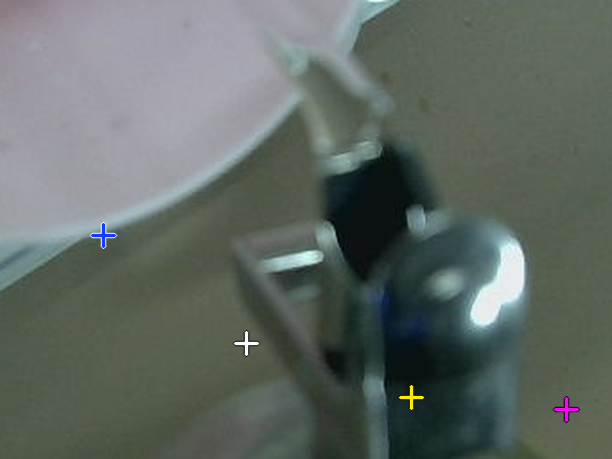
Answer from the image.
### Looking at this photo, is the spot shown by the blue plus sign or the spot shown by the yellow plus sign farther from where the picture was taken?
spot shown by the blue plus sign

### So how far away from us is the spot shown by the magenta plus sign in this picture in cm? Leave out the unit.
46.3

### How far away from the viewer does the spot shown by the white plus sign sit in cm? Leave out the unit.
30.1

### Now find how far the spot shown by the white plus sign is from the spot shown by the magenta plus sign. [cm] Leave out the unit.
23.9

